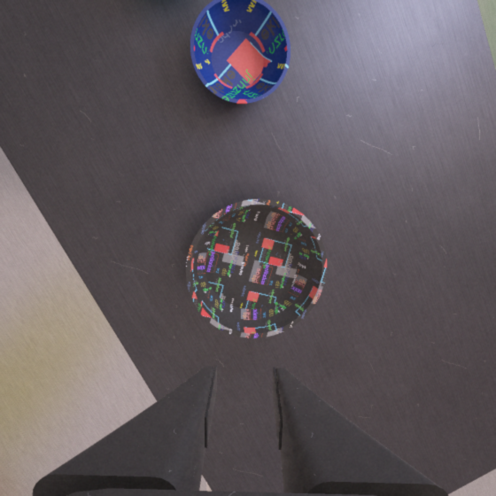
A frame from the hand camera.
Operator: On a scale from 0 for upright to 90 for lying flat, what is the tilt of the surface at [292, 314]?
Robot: 16 degrees
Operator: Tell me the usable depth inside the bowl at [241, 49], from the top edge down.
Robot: 28 mm
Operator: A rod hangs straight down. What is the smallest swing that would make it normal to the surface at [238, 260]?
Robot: 0 degrees
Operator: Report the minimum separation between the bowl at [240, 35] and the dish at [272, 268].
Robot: 88 mm
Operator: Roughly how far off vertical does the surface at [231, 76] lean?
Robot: 90 degrees
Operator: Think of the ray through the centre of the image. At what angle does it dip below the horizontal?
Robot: 76 degrees
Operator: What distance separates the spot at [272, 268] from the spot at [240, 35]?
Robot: 233 mm
